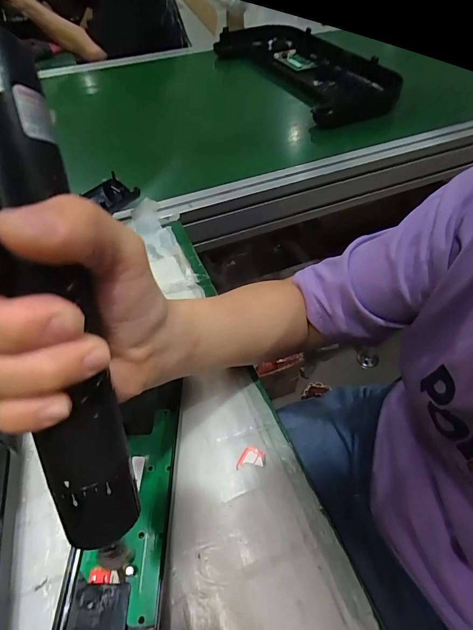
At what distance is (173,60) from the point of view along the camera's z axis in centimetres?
87.3

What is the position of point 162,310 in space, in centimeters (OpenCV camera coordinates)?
(-3.5, -0.2, 17.4)

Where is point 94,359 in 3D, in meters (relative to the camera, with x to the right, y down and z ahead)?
(-0.053, 0.017, 0.134)

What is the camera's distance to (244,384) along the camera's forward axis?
1.101 ft

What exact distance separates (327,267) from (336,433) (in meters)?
0.232

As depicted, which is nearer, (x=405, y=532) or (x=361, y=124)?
(x=405, y=532)

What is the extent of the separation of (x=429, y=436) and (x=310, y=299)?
16.3cm

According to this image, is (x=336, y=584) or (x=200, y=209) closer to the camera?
(x=336, y=584)

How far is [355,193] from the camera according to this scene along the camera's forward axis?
599mm

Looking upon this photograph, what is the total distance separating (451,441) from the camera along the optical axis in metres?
0.280

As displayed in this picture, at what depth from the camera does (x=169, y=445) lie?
0.950ft

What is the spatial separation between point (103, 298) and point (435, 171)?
668 millimetres

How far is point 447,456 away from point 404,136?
519 millimetres

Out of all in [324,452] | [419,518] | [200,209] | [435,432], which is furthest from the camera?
[200,209]

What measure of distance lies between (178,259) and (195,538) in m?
0.292

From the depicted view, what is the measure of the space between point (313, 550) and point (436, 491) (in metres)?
0.155

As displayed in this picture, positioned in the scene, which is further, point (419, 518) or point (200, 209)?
point (200, 209)

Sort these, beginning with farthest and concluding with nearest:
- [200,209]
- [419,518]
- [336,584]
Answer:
[200,209] → [419,518] → [336,584]

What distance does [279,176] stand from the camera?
540 millimetres

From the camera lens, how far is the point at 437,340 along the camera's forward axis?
0.913ft

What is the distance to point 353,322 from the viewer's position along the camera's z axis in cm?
33.0

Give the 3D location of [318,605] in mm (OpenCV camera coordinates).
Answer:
(53, 188, 233)

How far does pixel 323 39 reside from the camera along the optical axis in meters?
0.791
